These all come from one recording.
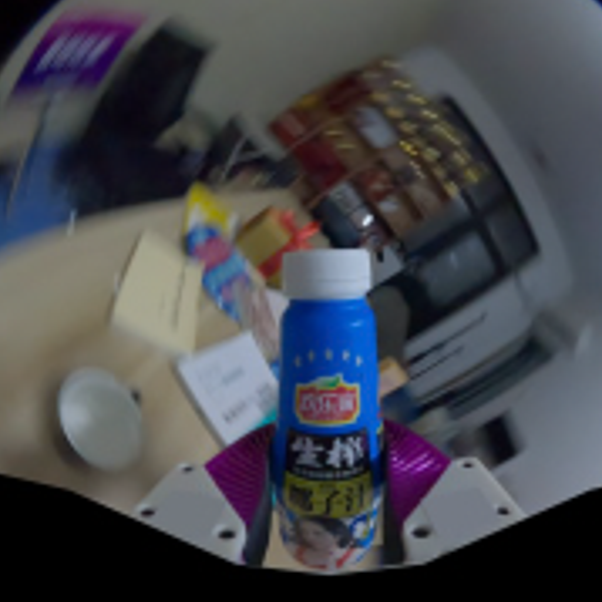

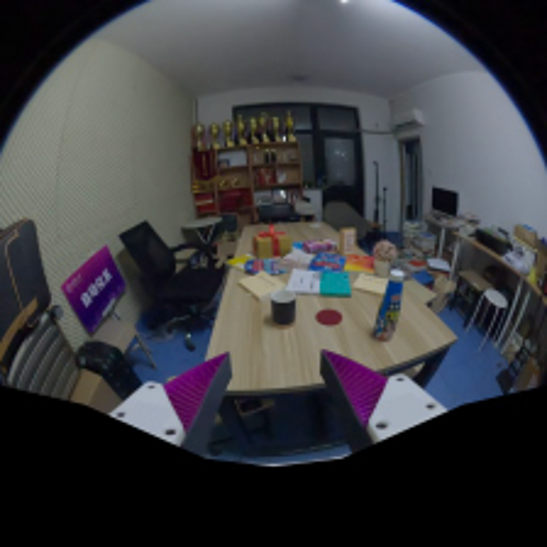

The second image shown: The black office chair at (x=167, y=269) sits 5.5 ft from the camera.
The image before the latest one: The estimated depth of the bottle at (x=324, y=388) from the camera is 0.4 ft.
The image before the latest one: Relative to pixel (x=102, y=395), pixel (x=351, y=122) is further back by 8.3 ft.
